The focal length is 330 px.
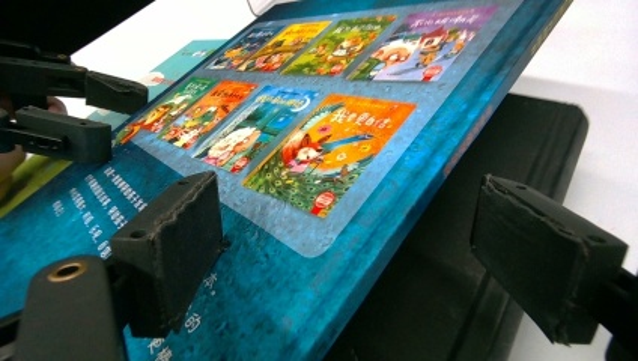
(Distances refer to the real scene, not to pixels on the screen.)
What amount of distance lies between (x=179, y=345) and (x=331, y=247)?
0.156 ft

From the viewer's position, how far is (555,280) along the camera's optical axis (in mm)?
66

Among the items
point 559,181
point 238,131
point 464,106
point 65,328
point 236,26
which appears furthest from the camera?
point 236,26

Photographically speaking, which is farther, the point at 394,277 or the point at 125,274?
the point at 394,277

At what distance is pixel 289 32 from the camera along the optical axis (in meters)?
0.23

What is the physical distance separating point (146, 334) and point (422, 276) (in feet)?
0.29

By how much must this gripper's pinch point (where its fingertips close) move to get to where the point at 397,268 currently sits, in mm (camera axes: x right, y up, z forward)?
(21, -26, 8)

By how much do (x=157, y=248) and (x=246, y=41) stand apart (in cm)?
22.9

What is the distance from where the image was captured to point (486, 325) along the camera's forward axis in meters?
0.10

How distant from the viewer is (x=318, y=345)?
2.89 inches

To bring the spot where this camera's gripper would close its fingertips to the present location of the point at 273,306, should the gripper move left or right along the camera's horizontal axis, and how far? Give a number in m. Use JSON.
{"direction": "left", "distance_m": 0.020}

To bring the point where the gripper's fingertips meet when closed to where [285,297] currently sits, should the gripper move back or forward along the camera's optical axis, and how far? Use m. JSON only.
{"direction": "back", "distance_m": 0.030}

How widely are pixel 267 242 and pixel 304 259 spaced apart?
15mm

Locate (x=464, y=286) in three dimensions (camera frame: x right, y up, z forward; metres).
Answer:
(0.050, -0.036, 0.111)

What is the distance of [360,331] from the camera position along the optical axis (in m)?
0.11

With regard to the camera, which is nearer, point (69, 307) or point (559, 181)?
point (69, 307)

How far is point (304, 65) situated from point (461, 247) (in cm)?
13.2

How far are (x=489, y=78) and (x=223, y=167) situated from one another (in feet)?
0.37

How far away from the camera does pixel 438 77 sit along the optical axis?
0.13 m

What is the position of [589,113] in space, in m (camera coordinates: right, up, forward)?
(0.156, 0.039, 0.187)

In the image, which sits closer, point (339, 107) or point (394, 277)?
point (394, 277)

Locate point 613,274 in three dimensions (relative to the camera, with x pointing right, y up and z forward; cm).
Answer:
(5.6, -1.8, 6.1)

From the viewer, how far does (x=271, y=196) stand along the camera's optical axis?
11.4 cm

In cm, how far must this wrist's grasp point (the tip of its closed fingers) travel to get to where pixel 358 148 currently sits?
1.9

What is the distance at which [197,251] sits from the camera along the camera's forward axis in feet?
0.28

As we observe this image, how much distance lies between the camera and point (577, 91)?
0.653 feet

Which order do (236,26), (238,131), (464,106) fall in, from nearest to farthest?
(464,106) → (238,131) → (236,26)
